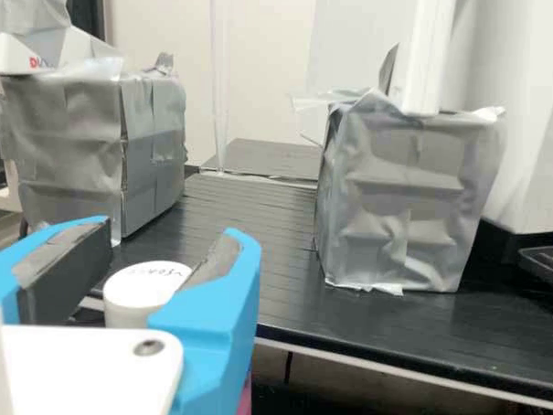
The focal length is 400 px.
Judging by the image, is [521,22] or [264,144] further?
[264,144]

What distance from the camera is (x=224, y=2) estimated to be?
242mm

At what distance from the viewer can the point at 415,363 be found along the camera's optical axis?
8.09 inches

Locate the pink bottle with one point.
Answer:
[245, 402]

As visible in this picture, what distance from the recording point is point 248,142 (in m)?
0.69

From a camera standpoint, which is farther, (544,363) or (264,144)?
(264,144)

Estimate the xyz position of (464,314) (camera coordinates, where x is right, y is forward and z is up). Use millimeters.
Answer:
(115, 246, -66)

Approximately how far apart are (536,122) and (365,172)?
110 millimetres

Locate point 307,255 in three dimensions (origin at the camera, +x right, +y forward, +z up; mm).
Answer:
(24, 304, -37)

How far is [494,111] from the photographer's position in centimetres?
23.8

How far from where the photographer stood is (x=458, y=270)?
0.864 ft

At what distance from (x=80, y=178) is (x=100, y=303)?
0.10m

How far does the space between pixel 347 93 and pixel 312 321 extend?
0.580 feet

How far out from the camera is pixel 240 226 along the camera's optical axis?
1.132 ft

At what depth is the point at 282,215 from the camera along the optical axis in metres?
0.38

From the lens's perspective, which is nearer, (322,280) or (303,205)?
(322,280)

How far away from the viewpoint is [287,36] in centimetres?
100.5

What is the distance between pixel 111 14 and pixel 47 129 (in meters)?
0.97
